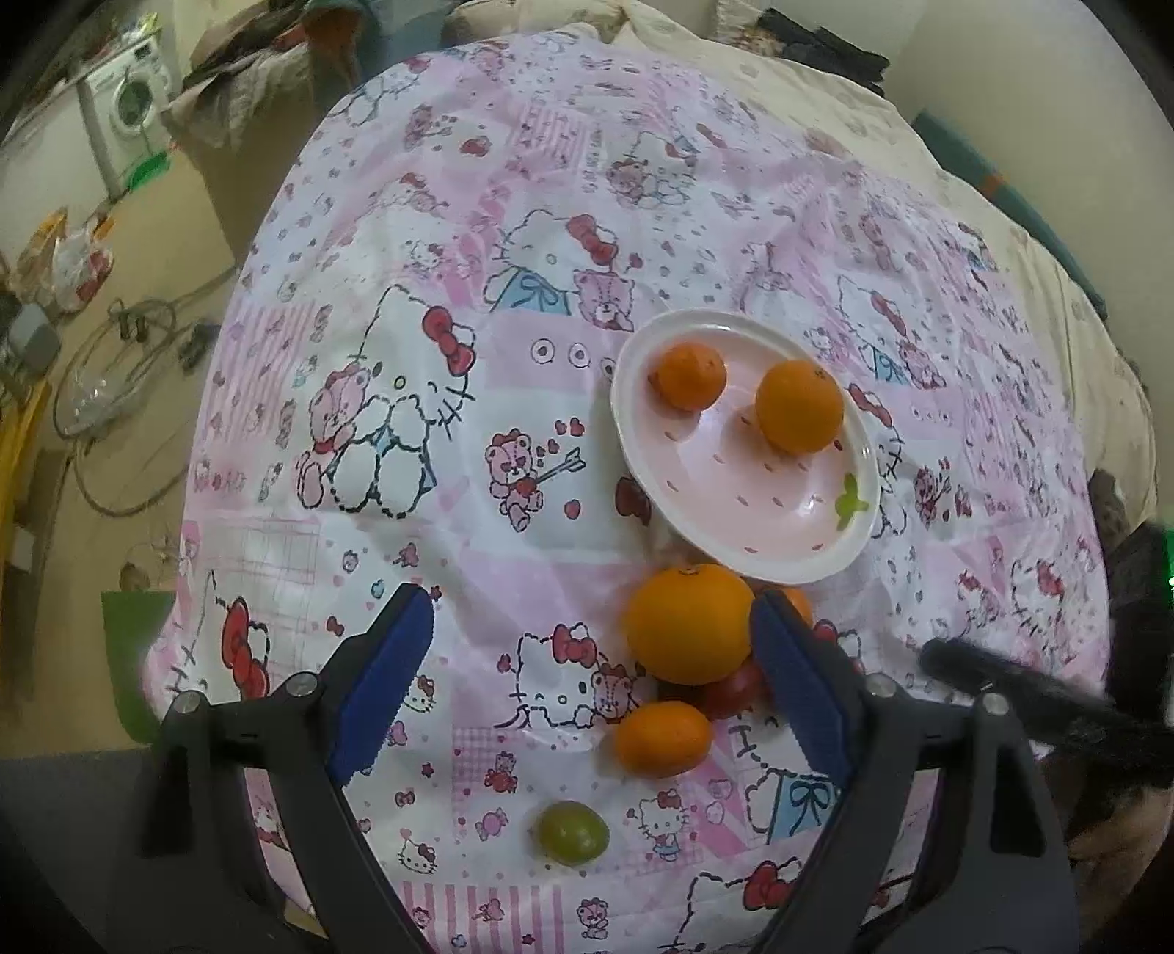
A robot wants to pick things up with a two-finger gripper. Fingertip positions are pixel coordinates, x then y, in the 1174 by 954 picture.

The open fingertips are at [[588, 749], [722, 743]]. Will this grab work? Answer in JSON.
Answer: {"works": true}

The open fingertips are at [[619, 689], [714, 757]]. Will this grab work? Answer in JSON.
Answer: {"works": true}

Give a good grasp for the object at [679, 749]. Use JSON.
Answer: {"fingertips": [[595, 749], [718, 729]]}

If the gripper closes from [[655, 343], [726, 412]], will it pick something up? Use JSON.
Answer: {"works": true}

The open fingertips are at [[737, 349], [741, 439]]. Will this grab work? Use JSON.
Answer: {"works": false, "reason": "misses"}

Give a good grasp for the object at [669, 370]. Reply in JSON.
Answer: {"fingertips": [[650, 357], [732, 393]]}

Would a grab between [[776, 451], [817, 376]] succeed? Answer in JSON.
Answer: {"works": true}

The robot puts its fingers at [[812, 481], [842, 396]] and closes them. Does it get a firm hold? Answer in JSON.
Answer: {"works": false, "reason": "slips"}

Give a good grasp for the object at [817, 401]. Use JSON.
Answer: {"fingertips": [[743, 390], [845, 425]]}

